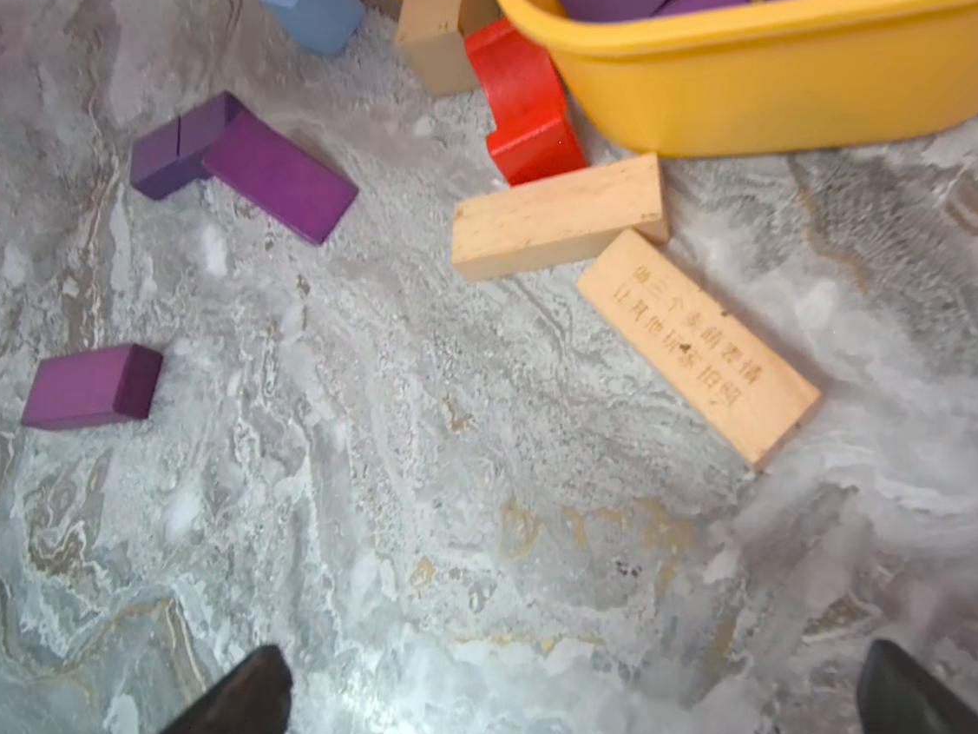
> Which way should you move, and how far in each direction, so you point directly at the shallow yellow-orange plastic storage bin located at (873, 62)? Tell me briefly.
You'd go 7.4 cm to the right and 8.1 cm up.
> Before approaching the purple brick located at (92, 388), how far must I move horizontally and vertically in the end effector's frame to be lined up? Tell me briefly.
Go 20.0 cm to the left and 3.7 cm down.
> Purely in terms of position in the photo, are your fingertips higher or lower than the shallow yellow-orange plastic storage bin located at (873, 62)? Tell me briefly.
The fingertips are lower in the photo.
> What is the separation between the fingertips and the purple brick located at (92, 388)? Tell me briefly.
My estimate: 25.2 cm.
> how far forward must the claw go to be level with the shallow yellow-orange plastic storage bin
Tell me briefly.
9.5 cm along the approach axis.
